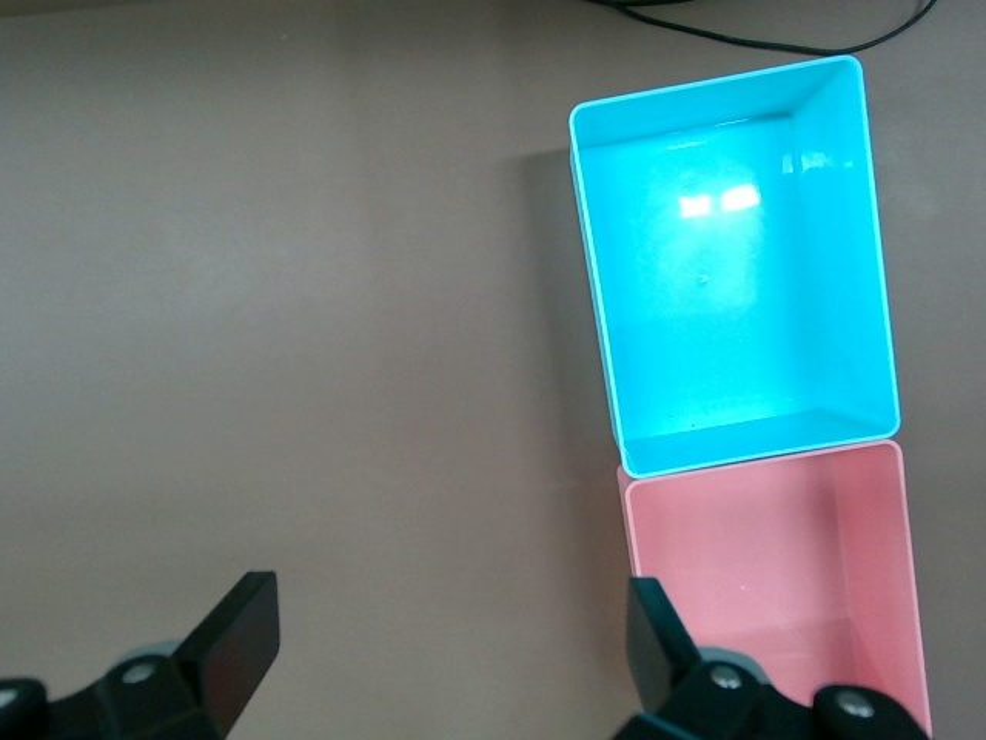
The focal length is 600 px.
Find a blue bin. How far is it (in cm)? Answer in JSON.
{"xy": [727, 191], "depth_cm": 59.3}
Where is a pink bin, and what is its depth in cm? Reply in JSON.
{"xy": [778, 555], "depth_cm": 62.0}
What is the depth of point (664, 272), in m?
0.601
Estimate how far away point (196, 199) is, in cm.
60.6
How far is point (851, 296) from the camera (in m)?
0.543
